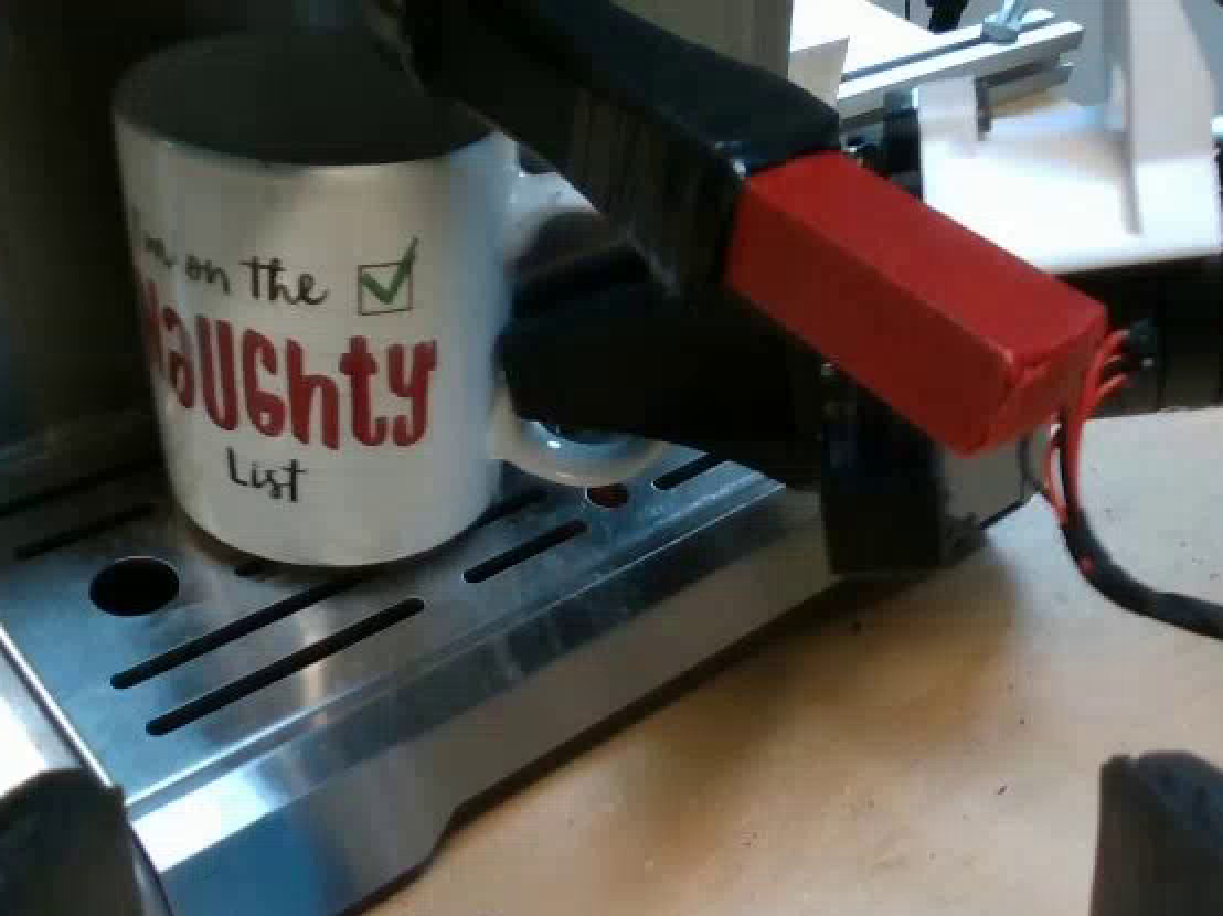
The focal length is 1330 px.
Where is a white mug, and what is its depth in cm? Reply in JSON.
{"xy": [332, 226], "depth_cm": 24.9}
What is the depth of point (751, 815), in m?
0.341
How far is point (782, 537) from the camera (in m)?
0.345
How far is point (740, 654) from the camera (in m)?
0.383
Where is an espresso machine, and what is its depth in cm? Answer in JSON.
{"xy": [292, 727], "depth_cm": 27.5}
